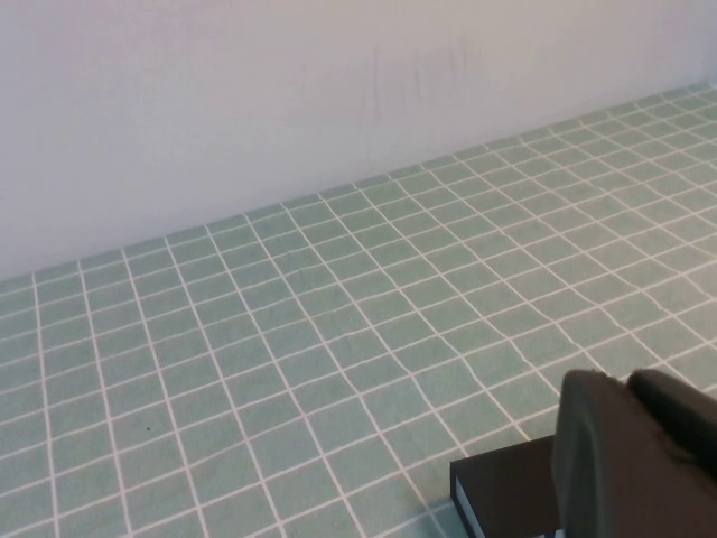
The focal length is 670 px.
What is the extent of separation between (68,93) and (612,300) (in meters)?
0.544

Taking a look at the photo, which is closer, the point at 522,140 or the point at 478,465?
the point at 478,465

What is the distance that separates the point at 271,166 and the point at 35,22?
10.98 inches

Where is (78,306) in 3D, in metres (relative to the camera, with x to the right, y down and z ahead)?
(-0.278, 0.029, 0.689)

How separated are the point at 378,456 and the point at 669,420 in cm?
42.5

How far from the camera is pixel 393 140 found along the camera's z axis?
83.6 cm

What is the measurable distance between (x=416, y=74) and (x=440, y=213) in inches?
6.65

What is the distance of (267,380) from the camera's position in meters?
0.578

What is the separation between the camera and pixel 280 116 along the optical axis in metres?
0.755

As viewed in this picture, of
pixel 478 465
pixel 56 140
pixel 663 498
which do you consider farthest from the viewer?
pixel 56 140

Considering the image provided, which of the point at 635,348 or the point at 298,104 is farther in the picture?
the point at 298,104

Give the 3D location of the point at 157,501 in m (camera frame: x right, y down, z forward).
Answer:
(-0.141, 0.160, 0.489)

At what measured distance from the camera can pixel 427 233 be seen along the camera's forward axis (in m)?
0.737

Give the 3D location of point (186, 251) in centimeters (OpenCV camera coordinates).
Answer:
(-18.6, -3.0, 75.3)

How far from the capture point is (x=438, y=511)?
46.0cm

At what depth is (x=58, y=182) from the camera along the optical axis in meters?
0.700

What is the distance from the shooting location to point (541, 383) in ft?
1.786

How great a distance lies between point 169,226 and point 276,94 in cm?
19.5

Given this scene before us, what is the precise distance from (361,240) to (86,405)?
1.055 feet

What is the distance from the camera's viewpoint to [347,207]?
2.621 feet

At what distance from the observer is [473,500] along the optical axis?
415mm

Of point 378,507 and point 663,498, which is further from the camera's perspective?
point 378,507

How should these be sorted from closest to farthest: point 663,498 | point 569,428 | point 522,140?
point 663,498 < point 569,428 < point 522,140
